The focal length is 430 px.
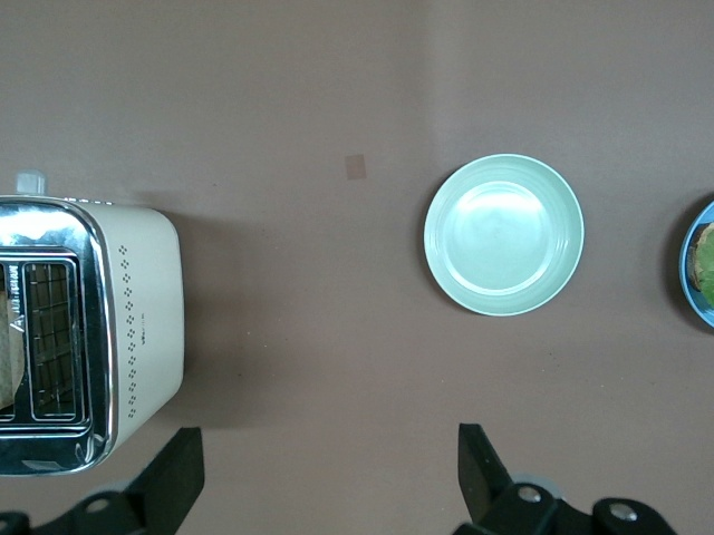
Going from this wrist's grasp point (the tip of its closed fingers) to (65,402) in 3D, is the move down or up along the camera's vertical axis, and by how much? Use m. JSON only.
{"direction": "down", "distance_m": 0.060}

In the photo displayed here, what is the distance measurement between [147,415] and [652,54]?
0.728m

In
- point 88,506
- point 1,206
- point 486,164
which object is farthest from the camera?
point 486,164

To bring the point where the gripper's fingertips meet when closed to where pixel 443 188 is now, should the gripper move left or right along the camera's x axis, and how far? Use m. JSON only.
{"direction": "right", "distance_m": 0.111}

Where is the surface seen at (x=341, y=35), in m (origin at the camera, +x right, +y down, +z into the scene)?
(-0.023, -0.289, 0.523)

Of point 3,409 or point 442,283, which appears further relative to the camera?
point 442,283

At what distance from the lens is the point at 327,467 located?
57.6cm

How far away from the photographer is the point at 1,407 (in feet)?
1.232

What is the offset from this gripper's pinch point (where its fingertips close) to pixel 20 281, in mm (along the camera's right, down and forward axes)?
(-278, -54, 199)

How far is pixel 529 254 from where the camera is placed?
1.797 feet

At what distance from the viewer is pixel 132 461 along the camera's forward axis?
0.570 metres

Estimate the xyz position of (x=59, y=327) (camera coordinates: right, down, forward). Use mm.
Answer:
(-284, 52, 404)

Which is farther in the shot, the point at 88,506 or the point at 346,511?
the point at 346,511

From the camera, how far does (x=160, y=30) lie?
0.518m

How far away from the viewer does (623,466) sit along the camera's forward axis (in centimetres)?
58.5

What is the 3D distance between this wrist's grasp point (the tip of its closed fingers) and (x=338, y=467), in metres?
0.459

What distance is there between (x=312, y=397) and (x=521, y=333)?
285 mm

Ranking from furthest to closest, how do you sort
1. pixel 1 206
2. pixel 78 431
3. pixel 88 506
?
pixel 78 431 > pixel 1 206 > pixel 88 506

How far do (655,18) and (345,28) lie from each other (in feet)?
1.251

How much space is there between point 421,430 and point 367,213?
295mm

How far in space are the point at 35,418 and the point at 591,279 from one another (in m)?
0.625

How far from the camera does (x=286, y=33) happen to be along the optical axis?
1.711 ft

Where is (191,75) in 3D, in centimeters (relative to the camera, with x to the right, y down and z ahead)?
(-20.7, -24.1, 52.4)

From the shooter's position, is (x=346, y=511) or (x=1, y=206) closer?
(x=1, y=206)

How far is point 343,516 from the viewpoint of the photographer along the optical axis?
1.916 ft

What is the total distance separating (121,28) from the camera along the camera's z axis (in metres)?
0.517
